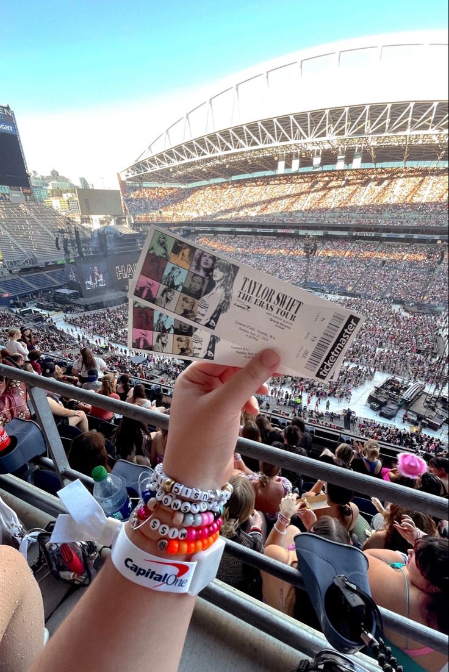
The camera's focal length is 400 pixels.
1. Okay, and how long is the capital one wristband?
2.8 inches.
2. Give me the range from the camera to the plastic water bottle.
25.9 inches.
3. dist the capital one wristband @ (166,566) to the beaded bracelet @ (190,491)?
2.0 inches.
